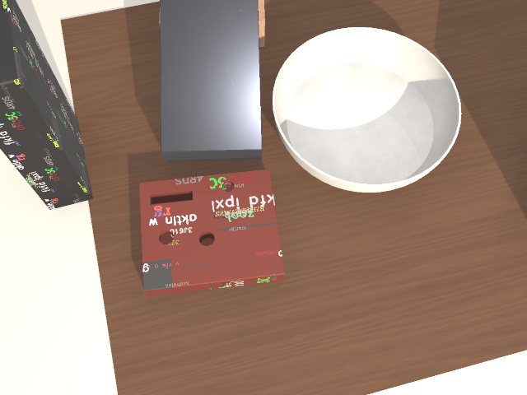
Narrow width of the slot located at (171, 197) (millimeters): 7 mm
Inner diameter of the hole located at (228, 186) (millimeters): 8 mm
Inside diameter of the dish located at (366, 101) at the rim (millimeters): 127 mm
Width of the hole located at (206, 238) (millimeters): 10 mm
